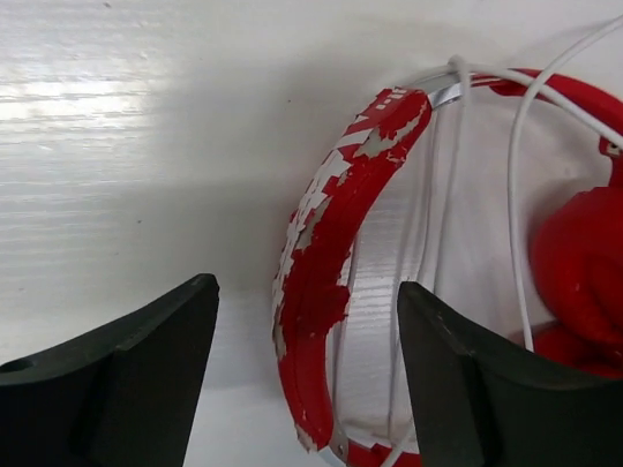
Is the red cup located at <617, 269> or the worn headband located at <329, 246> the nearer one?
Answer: worn headband
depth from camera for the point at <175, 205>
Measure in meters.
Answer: 0.167
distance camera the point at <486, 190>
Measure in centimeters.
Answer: 19.8
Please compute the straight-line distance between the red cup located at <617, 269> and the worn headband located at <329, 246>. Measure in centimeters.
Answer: 11.1
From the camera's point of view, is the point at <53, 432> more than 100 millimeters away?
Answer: no
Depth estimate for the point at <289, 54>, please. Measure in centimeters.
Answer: 16.4
